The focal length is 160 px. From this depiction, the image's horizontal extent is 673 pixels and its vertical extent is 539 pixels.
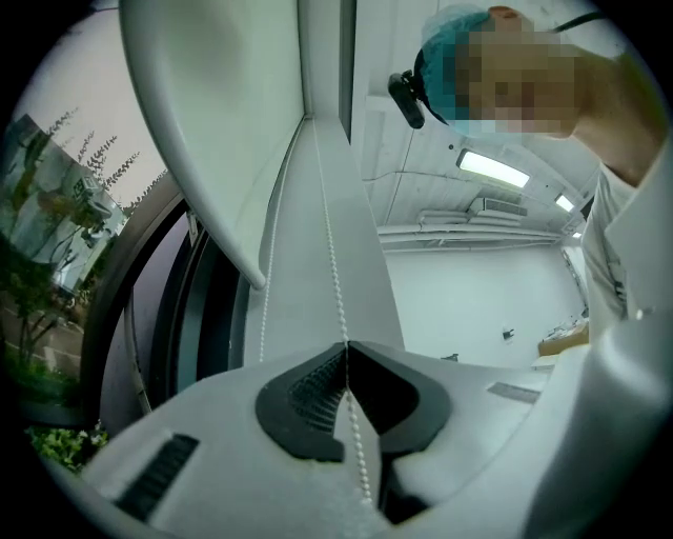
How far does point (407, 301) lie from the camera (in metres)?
1.740

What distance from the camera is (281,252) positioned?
0.273 metres

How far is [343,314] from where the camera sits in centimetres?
21.8

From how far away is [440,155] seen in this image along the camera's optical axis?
1.222 m

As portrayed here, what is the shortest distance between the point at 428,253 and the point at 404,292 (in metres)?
0.727

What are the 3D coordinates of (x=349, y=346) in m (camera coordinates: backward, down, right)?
(-0.099, 0.052, 0.007)

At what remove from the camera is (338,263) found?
0.259m

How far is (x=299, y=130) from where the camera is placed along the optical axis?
0.611 metres

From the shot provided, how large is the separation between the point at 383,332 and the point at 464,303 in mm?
2156

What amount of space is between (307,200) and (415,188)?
1.726 meters

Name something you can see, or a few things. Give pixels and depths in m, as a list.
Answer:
- beads (338, 294): 0.231 m

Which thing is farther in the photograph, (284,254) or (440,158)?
(440,158)

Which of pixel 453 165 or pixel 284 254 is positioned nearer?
pixel 284 254

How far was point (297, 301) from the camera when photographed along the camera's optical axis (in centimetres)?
22.9

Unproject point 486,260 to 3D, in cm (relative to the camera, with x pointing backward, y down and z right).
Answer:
(-195.7, -11.8, 230.6)

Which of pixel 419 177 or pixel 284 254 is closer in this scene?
pixel 284 254

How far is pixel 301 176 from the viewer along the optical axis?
393 mm

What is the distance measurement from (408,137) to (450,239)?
136.3 centimetres
